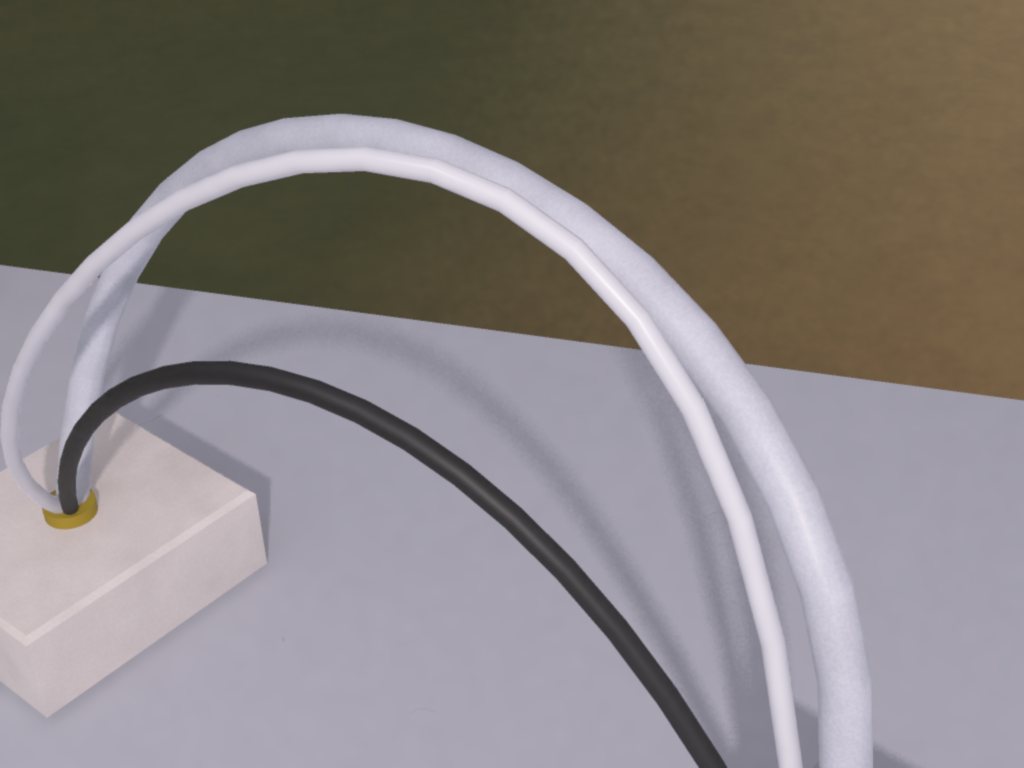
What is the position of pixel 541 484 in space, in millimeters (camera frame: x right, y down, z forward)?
(12, 40, 638)

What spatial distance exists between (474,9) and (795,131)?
2.602 ft

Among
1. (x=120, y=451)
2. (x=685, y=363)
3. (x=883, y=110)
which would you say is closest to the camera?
(x=685, y=363)

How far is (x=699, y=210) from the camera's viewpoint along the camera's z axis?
2.442 meters

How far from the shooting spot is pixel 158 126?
275.1 centimetres

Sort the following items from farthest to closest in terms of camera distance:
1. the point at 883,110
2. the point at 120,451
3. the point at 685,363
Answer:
the point at 883,110, the point at 120,451, the point at 685,363

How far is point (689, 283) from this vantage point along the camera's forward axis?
2.271 m

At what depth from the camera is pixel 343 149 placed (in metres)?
0.362

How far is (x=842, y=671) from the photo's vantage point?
0.346 meters

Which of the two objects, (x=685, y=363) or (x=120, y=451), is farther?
(x=120, y=451)

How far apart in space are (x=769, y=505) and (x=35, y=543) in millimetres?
312

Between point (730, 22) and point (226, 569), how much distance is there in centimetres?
261.2

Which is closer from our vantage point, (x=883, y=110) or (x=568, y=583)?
(x=568, y=583)

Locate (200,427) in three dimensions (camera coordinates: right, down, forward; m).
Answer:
(-0.133, 0.019, 0.678)

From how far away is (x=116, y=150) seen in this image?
268.2 cm

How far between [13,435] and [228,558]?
0.106 metres

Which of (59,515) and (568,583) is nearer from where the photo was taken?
(568,583)

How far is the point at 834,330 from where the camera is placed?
85.00 inches

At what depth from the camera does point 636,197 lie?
2483mm

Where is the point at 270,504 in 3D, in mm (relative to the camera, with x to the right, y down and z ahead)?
(-96, 48, 634)

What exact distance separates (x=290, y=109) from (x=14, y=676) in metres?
2.328

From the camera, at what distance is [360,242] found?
2.400 metres

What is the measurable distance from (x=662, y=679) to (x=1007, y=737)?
20.9 cm
